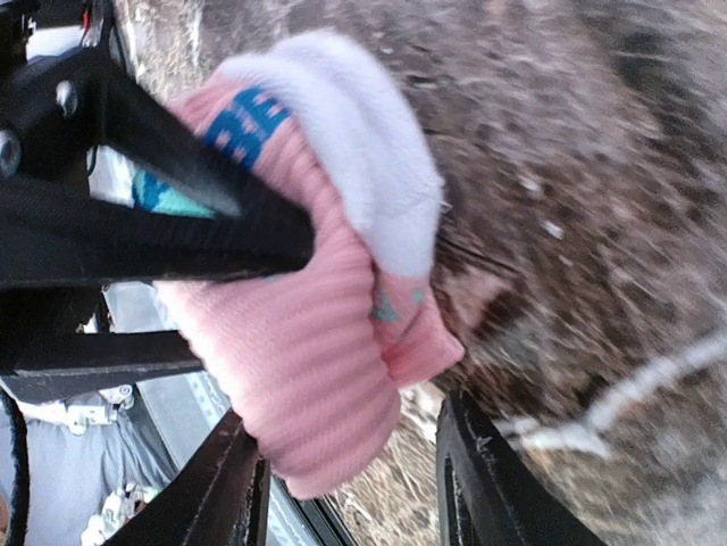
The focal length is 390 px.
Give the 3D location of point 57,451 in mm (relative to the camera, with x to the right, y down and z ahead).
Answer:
(-720, 431, 695)

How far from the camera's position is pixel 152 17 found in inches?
6.72

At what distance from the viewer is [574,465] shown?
71 mm

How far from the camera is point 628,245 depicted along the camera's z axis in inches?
2.14

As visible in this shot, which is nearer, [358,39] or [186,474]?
[186,474]

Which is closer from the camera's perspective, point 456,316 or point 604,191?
point 604,191

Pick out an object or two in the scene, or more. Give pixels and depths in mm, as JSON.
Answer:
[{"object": "rolled pink sock", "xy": [307, 341], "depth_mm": 69}]

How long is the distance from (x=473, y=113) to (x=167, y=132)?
0.06 m

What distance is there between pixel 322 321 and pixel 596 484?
72mm

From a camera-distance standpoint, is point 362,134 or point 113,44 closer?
point 362,134

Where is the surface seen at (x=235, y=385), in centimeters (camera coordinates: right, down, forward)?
(-2.1, 2.0, 6.8)

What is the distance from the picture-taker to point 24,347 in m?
0.07

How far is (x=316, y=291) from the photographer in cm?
7.2

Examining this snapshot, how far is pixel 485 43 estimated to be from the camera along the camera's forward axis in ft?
0.20

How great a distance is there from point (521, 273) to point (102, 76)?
0.10 meters

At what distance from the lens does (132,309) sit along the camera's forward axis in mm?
390

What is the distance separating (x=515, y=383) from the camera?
7.9 centimetres

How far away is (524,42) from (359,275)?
0.181ft
